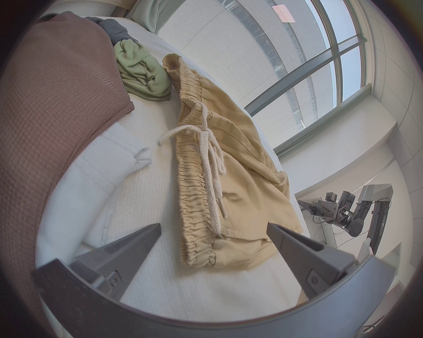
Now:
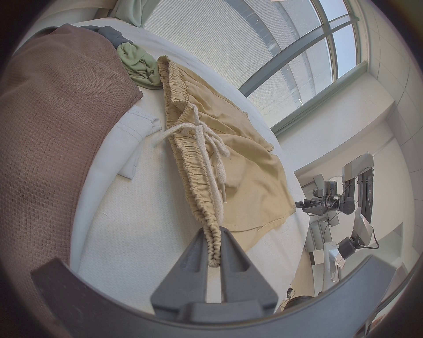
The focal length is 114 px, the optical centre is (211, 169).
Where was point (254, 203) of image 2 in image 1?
[265, 254]
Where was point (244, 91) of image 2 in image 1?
[249, 111]
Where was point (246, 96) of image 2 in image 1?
[251, 115]
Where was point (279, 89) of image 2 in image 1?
[283, 111]
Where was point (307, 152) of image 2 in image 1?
[308, 175]
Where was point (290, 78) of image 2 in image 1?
[294, 100]
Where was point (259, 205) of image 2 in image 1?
[270, 254]
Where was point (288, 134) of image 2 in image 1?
[289, 156]
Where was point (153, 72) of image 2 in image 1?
[153, 78]
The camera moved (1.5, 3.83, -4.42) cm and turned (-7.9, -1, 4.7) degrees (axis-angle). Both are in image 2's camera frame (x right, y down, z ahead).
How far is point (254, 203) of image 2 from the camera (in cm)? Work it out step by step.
In image 1: (265, 254)
Lens distortion: too large to triangulate
Depth ≈ 19.3 cm
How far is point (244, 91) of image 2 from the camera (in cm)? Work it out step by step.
In image 1: (249, 111)
Lens distortion: too large to triangulate
Depth ≈ 119.0 cm
